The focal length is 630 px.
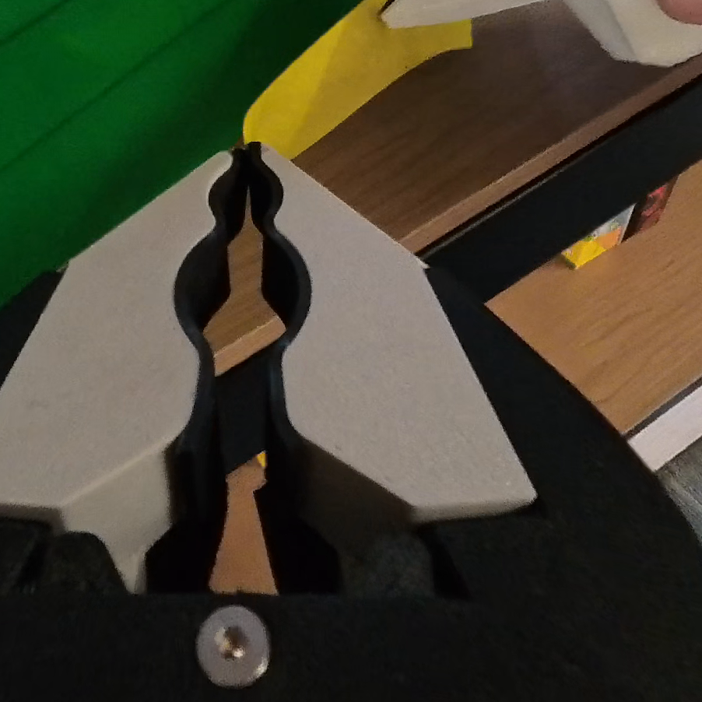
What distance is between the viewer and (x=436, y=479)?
0.241 ft

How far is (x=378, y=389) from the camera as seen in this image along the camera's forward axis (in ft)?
0.27

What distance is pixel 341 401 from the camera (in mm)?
79

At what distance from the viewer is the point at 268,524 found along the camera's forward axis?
189 mm

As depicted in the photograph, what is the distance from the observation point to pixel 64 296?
86 millimetres

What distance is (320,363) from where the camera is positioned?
83 mm

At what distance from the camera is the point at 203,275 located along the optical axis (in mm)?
99

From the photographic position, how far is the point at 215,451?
9.1 cm

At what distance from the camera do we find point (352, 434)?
7.6cm
